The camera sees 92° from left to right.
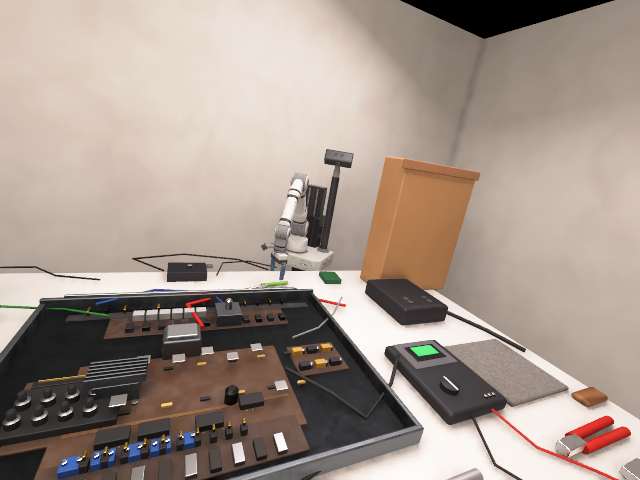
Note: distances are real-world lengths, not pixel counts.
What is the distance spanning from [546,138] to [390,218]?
1474mm

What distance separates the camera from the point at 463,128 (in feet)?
9.339

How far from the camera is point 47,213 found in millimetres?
1856

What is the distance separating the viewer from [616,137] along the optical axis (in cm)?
184.9

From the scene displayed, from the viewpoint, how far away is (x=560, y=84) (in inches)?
83.93

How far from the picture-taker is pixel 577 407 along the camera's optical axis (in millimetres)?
1087

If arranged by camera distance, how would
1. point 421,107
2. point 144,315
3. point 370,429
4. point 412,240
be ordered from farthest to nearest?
point 421,107
point 412,240
point 144,315
point 370,429

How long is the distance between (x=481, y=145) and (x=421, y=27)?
3.515 feet

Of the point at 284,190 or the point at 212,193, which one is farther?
the point at 284,190

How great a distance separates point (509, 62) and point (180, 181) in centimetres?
269.3

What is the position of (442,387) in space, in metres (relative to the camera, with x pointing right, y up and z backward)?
(0.393, -0.473, -0.989)

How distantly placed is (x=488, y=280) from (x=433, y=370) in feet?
5.897

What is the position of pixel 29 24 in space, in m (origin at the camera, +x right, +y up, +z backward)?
(-1.491, 1.106, -1.584)

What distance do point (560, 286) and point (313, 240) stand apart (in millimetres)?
1711

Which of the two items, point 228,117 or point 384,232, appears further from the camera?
point 228,117

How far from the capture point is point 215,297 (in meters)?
1.309

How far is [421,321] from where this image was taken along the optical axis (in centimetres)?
147.3

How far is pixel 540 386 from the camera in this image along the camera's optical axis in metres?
1.139

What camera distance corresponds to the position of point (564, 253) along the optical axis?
6.805 ft

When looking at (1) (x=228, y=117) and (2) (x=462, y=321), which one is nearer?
(2) (x=462, y=321)

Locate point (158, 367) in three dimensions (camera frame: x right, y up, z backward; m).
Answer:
(-0.475, -0.375, -0.908)

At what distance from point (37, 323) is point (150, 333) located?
1.162ft

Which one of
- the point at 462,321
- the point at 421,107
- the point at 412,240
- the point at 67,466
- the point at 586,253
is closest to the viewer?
the point at 67,466
